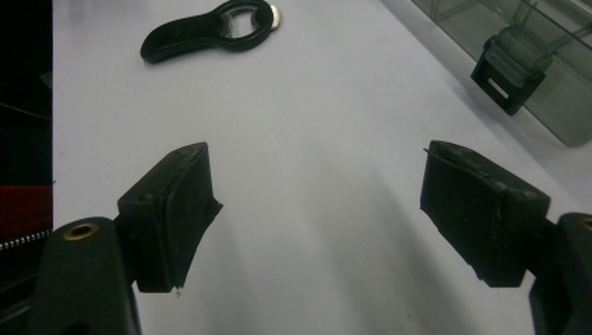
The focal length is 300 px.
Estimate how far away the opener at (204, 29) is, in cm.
21.3
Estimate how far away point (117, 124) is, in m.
0.195
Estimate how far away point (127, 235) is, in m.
0.069
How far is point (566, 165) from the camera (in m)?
0.126
